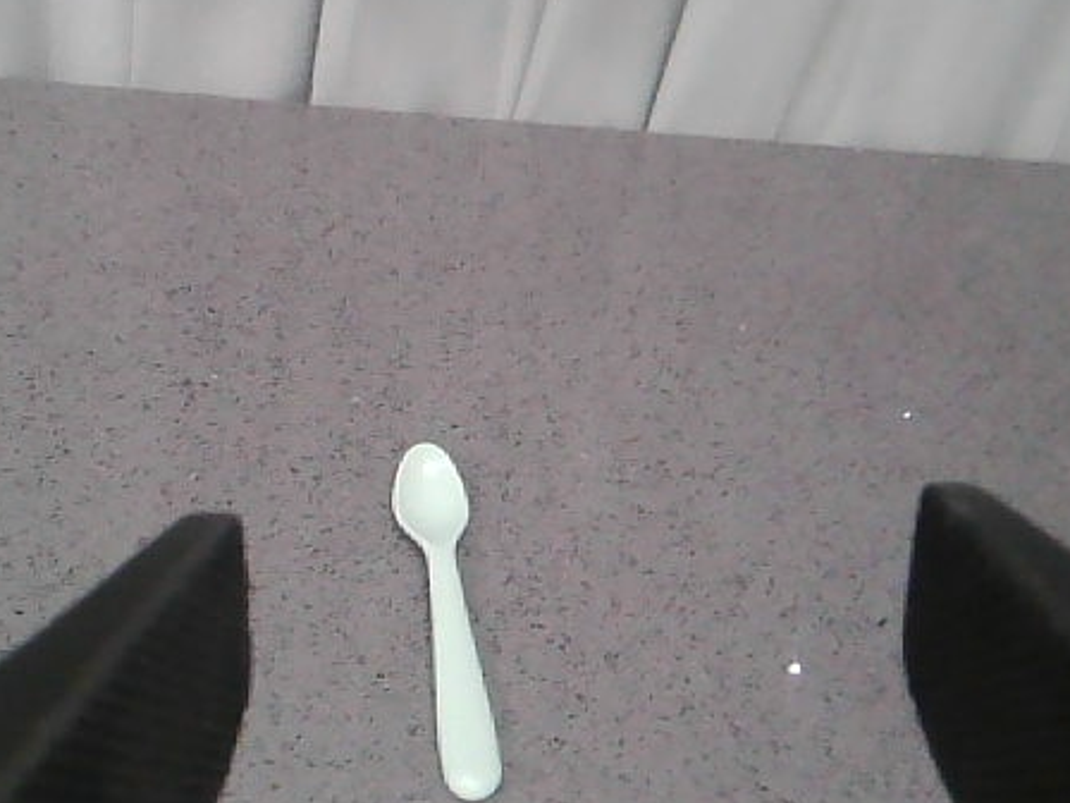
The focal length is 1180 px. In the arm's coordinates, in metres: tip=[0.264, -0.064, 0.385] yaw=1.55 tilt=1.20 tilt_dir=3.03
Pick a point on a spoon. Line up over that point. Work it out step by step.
Spoon: pixel (450, 644)
Going straight down, the gripper lands: below the image
Gap right in the image ≈ 0.041 m
Gap up in the image ≈ 0.177 m
Image right, in the arm's axes = (cos(yaw), sin(yaw)) = (cos(1.55), sin(1.55)) = (0.021, 1.000)
Image up, in the arm's axes = (-sin(yaw), cos(yaw)) = (-1.000, 0.021)
Move = gap right · image right + gap up · image up = 0.041 · (0.021, 1.000) + 0.177 · (-1.000, 0.021) = (-0.176, 0.045) m
Target = tip + move = (0.264, -0.064) + (-0.176, 0.045) = (0.088, -0.019) m
Length of the move = √((-0.176)² + 0.045²) = 0.182 m
Lined up already (within 0.02 m)? 0.182 ≥ 0.02, so no
